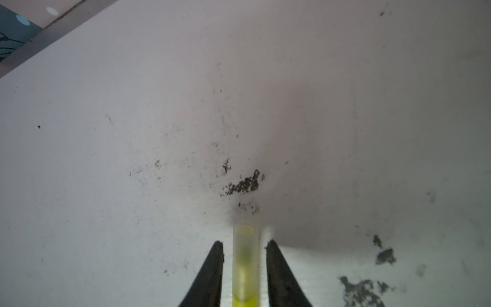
Input: Tell me the end-effector-frame translation to the yellow pen at x=246, y=266. Report lengths in centimeters.
Output: Right by 0.1 cm / down by 1.0 cm / back by 0.2 cm.
